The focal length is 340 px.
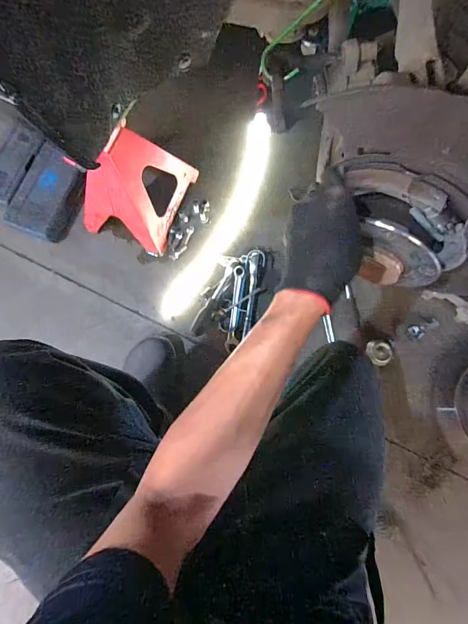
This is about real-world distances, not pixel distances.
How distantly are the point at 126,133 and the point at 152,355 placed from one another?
45.0cm

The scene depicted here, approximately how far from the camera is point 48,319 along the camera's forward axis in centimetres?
79.4

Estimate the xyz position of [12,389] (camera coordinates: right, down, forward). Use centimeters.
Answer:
(-20.3, 6.9, 31.0)

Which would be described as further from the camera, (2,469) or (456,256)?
(456,256)

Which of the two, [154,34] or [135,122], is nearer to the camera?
[154,34]

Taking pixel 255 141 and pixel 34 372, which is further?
pixel 255 141

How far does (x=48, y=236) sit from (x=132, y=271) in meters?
0.217

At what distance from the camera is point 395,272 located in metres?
0.383

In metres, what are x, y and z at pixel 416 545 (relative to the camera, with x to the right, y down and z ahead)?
(0.364, 0.462, 0.718)

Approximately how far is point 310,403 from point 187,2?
57.1 cm

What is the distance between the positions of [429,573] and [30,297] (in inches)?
40.87

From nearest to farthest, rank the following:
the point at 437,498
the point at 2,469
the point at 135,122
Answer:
the point at 2,469 < the point at 437,498 < the point at 135,122

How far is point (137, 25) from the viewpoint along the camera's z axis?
39.4 cm

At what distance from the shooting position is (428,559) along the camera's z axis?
704mm

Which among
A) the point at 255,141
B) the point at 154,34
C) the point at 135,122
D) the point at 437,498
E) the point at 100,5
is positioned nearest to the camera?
the point at 100,5

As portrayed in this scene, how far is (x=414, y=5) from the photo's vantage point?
31.4 cm

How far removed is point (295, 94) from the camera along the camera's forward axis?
1.465ft

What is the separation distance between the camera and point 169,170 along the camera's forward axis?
75.5cm

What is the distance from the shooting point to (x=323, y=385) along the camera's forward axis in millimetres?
533

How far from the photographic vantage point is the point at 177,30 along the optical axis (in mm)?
422

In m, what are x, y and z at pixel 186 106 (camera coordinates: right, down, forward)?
(-0.116, -0.503, 0.776)

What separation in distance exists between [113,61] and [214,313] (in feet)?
1.624

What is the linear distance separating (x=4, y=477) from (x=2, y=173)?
79.7cm
